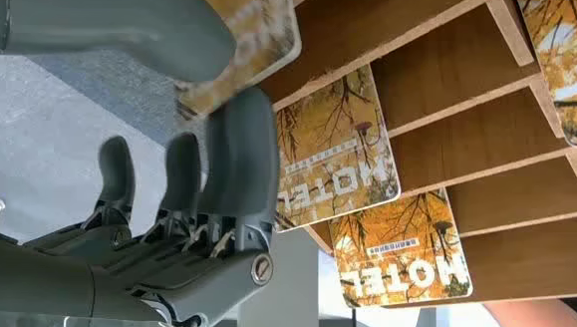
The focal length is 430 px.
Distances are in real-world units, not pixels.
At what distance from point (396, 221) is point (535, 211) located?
5.9 cm

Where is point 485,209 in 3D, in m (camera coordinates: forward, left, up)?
(0.201, -0.087, -0.021)

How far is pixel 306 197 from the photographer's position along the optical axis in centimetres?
19.1

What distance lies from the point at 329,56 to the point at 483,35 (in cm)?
5.4

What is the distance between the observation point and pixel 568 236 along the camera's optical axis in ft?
0.685

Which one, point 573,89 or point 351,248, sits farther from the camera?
point 351,248

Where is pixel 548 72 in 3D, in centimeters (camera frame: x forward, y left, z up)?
(14.3, -7.9, 2.8)

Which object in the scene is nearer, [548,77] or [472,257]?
[548,77]

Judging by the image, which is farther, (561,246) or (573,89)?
(561,246)

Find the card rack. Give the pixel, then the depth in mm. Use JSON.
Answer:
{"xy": [452, 67], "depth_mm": 165}

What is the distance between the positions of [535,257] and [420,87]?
10.5cm

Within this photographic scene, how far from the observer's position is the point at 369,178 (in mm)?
175

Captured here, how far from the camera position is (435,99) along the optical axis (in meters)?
0.165

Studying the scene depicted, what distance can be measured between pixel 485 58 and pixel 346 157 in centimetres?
6.0

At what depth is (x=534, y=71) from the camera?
145 mm

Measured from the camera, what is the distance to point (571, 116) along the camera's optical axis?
138mm

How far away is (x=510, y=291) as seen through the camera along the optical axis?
0.209 metres

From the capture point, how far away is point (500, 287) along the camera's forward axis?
212mm
